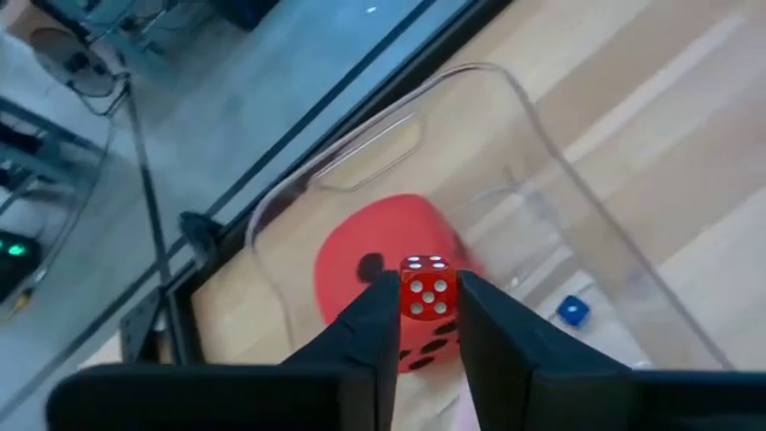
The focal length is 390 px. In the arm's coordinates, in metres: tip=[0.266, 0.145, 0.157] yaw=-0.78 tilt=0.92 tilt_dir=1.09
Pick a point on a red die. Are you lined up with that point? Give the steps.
Red die: pixel (426, 273)
Where the gripper would land if lowered straight down: (422, 286)
Offset right in the picture ≈ 0.004 m
Offset up in the picture ≈ 0.001 m
Picture right, in the arm's axes = (cos(yaw), sin(yaw)) = (cos(-0.78), sin(-0.78)) = (0.711, -0.703)
Picture up, in the arm's axes = (-sin(yaw), cos(yaw)) = (0.703, 0.711)
Move = offset right × picture right + offset up × picture up = 0.004 × (0.711, -0.703) + 0.001 × (0.703, 0.711) = (0.004, -0.002) m
New position = tip + move = (0.266, 0.145) + (0.004, -0.002) = (0.270, 0.143) m
Distance to move = √(0.004² + (-0.002)²) = 0.004 m
Lined up (within 0.02 m)? 0.004 < 0.02, so yes
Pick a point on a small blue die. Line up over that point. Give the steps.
Small blue die: pixel (572, 310)
Where the gripper would land if lowered straight down: (422, 286)
Offset right in the picture ≈ 0.047 m
Offset up in the picture ≈ 0.027 m, after correcting for the viewing angle (in raw pixels, the point is below the landing spot)
Picture right, in the arm's axes = (cos(yaw), sin(yaw)) = (cos(-0.78), sin(-0.78)) = (0.711, -0.703)
Picture up, in the arm's axes = (-sin(yaw), cos(yaw)) = (0.703, 0.711)
Move = offset right × picture right + offset up × picture up = 0.047 × (0.711, -0.703) + 0.027 × (0.703, 0.711) = (0.052, -0.014) m
New position = tip + move = (0.266, 0.145) + (0.052, -0.014) = (0.318, 0.131) m
Distance to move = √(0.052² + (-0.014)²) = 0.054 m
Lined up before the move (within 0.02 m)? 0.054 ≥ 0.02, so no
